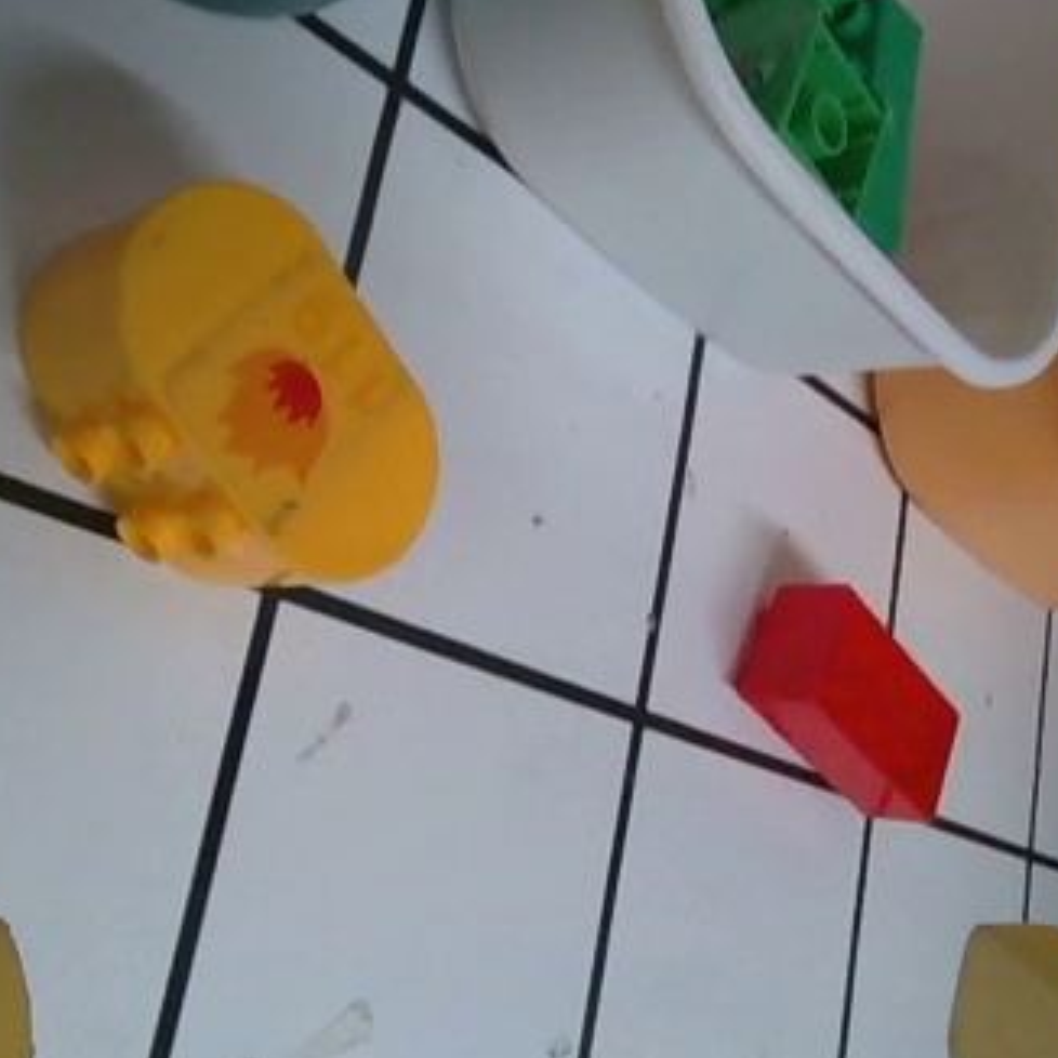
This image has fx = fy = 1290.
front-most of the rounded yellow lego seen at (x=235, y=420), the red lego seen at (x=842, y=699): The rounded yellow lego.
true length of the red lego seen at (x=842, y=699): 2.7 inches.
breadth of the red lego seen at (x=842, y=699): 1.5 inches.
